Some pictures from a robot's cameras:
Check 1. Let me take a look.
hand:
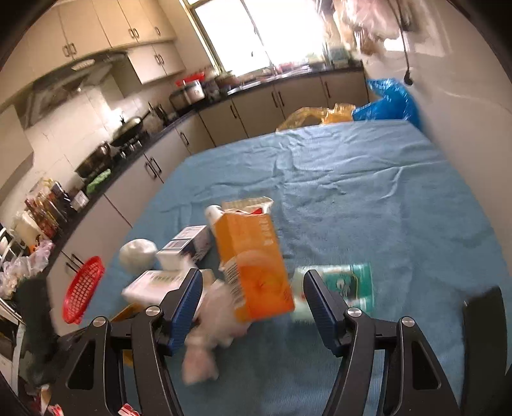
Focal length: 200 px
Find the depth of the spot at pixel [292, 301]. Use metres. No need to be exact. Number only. 0.16
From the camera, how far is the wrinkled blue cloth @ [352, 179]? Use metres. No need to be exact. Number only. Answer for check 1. 0.27
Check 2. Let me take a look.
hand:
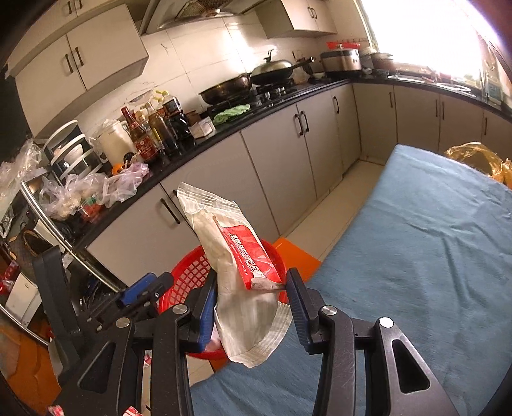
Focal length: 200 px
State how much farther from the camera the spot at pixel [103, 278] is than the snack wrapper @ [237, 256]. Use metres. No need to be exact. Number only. 0.51
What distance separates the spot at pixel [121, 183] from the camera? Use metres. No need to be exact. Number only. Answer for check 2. 0.54
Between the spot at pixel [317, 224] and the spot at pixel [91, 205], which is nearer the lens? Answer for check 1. spot at pixel [317, 224]
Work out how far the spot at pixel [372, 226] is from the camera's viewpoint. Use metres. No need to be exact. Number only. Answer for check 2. 0.25
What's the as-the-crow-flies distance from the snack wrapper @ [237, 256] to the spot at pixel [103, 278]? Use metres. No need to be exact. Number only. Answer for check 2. 0.83
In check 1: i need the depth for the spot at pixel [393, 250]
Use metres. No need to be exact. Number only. 0.17
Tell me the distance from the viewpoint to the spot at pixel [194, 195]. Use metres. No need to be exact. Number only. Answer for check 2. 0.13
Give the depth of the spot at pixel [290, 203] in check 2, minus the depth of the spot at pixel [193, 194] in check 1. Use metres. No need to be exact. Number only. 0.72
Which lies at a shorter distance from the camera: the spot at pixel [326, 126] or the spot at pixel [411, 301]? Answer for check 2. spot at pixel [411, 301]
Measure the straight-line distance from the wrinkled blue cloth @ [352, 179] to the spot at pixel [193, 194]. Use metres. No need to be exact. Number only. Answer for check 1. 0.32
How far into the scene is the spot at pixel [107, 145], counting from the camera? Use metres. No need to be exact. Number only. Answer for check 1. 0.94
